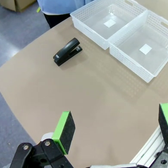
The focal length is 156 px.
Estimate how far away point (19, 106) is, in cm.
48.5
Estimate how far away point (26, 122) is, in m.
0.457
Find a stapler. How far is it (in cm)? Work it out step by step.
Location: (67, 51)
Endpoints: (53, 61), (79, 42)
Span in pixels = √((79 − 53)² + (61 − 42)²) = 32 px
Actual span ≈ 11.9 cm
Distance from the camera = focal length × actual span ÷ span in pixels = 156 × 11.9 ÷ 32 = 58.0 cm
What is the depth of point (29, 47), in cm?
61.4
